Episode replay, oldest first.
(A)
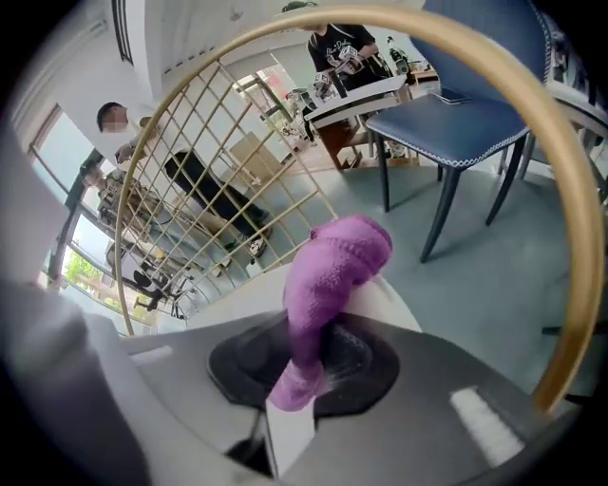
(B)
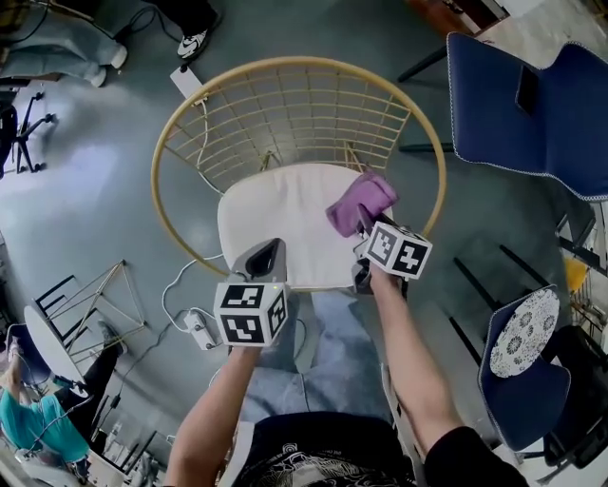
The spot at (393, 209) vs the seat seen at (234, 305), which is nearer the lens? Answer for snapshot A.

The seat seen at (234, 305) is closer to the camera.

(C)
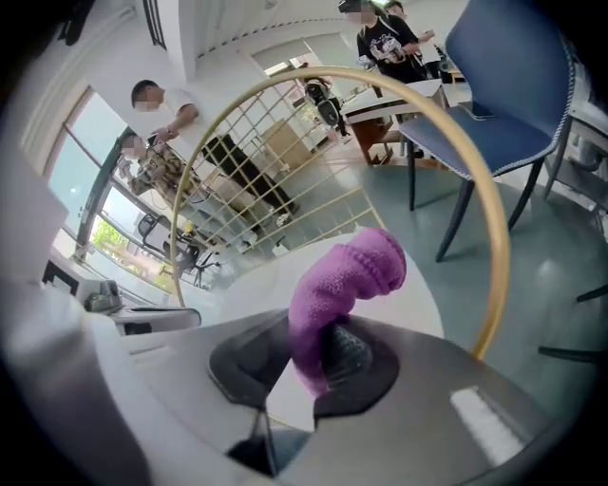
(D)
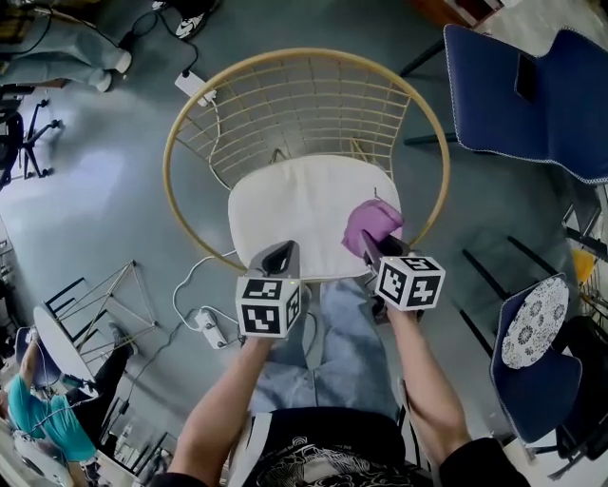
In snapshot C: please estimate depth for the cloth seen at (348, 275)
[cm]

About 7.5 cm.

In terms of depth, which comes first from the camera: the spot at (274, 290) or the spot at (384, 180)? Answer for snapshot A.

The spot at (274, 290) sits closer.

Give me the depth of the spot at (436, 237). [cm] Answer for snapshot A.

About 31.5 cm from the camera.

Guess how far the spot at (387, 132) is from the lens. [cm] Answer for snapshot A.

It's about 28.0 cm away.

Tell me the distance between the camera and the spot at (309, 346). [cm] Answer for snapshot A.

It's roughly 8.6 cm from the lens.

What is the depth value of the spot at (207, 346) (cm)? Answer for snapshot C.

4.2 cm from the camera.

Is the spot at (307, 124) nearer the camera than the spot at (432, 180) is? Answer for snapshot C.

No

